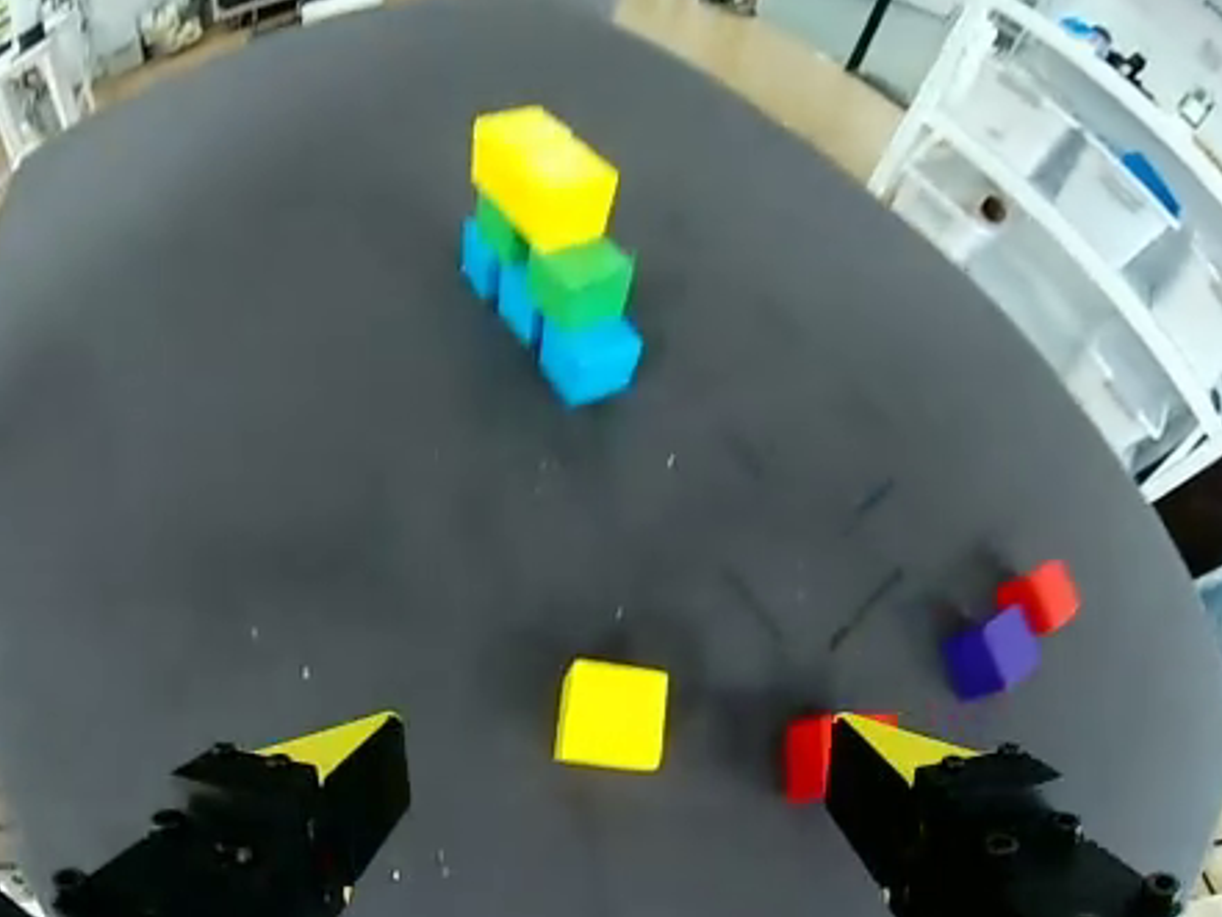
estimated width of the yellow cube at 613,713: 3.3 cm
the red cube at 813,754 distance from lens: 18.1 cm
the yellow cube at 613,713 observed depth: 16.7 cm
